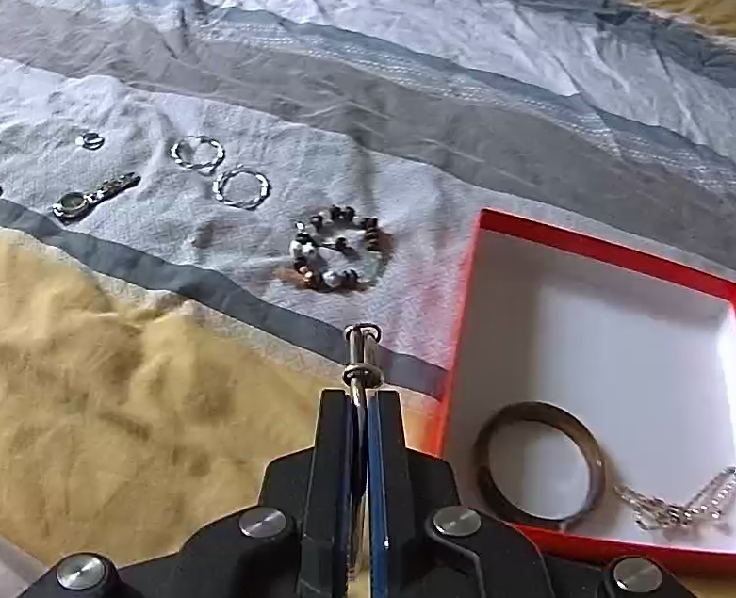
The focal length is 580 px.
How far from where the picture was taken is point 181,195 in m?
0.392

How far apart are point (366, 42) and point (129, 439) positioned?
53.5 centimetres

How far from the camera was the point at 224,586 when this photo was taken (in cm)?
6.5

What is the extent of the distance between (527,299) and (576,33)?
64.4 cm

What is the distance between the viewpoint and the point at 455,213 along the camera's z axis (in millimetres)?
423

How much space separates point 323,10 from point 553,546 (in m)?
0.677

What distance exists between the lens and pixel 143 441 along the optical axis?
0.262 meters

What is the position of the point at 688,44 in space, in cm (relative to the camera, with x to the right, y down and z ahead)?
(64.2, -49.3, 94.8)

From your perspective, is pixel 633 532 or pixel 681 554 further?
pixel 633 532

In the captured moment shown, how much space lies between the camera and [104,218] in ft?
1.201

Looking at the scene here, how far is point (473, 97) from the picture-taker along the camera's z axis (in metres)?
0.570

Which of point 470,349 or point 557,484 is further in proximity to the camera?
point 470,349

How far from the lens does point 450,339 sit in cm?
34.3

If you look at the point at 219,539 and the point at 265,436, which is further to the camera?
the point at 265,436

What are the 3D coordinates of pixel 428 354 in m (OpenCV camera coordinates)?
(0.035, 0.032, 0.334)

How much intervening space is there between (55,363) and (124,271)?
82 millimetres

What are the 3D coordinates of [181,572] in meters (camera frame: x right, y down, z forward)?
(-0.024, 0.036, 0.068)

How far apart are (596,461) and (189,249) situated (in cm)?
27.5

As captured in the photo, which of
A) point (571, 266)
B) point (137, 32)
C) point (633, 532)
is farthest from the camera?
point (137, 32)

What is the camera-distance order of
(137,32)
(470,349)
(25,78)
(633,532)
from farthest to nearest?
(137,32)
(25,78)
(470,349)
(633,532)

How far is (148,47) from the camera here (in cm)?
54.6

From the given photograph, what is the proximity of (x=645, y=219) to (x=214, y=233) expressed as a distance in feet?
1.152

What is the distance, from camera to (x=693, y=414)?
32.7 cm
